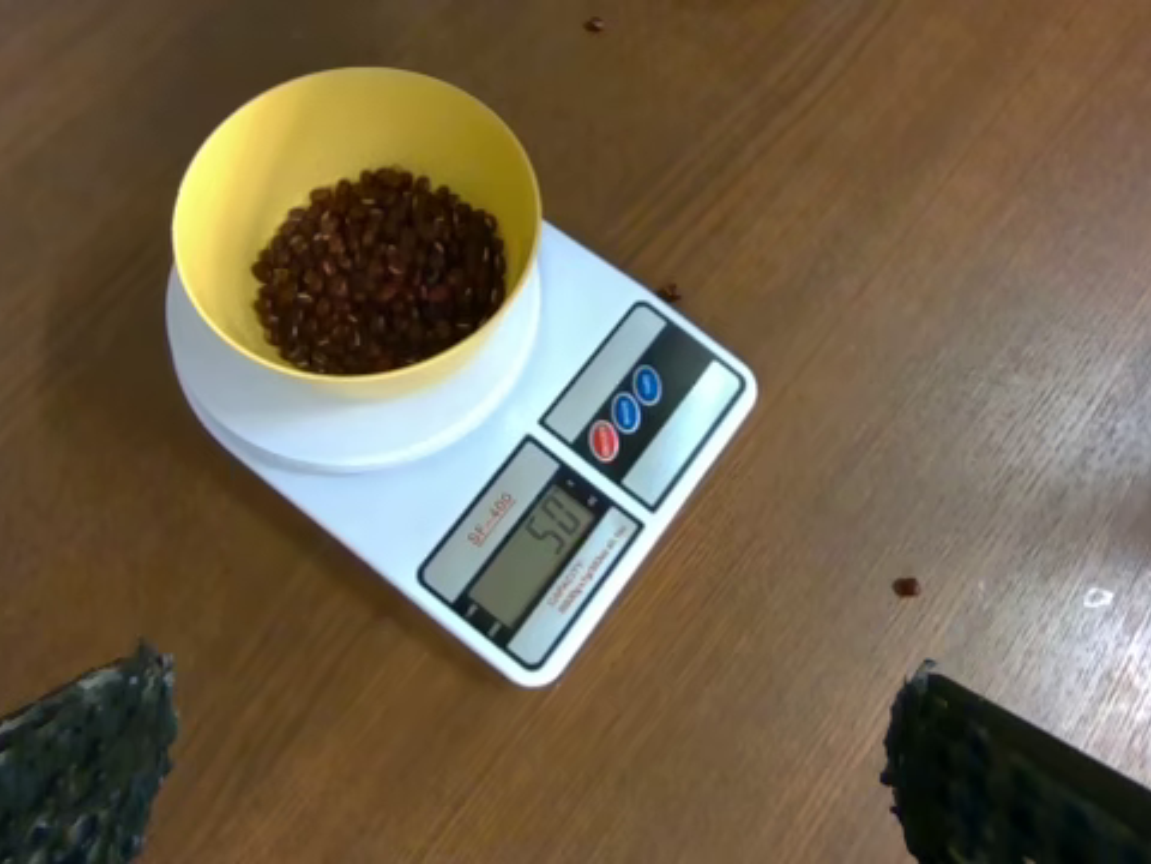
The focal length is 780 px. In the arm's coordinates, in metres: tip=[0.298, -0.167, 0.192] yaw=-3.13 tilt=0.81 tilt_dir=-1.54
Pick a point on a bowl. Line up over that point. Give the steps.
Bowl: at (346, 121)
Spot straight below the gripper: (546, 714)
Error right in the image ≈ -0.076 m
Error up in the image ≈ 0.205 m
Image right, in the arm's axes = (cos(yaw), sin(yaw)) = (cos(-3.13), sin(-3.13)) = (-1.000, -0.012)
Image up, in the arm's axes = (-sin(yaw), cos(yaw)) = (0.012, -1.000)
Move = error right · image right + error up · image up = -0.076 · (-1.000, -0.012) + 0.205 · (0.012, -1.000) = (0.078, -0.204) m
Goal = tip + move = (0.298, -0.167) + (0.078, -0.204) = (0.376, -0.371) m
Length of the move = √(0.078² + (-0.204)²) = 0.218 m
Already lined up (within 0.02 m)? 0.218 ≥ 0.02, so no
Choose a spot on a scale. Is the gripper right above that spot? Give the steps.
Scale: at (502, 481)
Spot straight below the gripper: (546, 714)
Error right in the image ≈ -0.017 m
Error up in the image ≈ 0.081 m
Image right, in the arm's axes = (cos(yaw), sin(yaw)) = (cos(-3.13), sin(-3.13)) = (-1.000, -0.012)
Image up, in the arm's axes = (-sin(yaw), cos(yaw)) = (0.012, -1.000)
Move = error right · image right + error up · image up = -0.017 · (-1.000, -0.012) + 0.081 · (0.012, -1.000) = (0.018, -0.081) m
Goal = tip + move = (0.298, -0.167) + (0.018, -0.081) = (0.316, -0.248) m
Length of the move = √(0.018² + (-0.081)²) = 0.083 m
Lined up (within 0.02 m)? 0.083 ≥ 0.02, so no
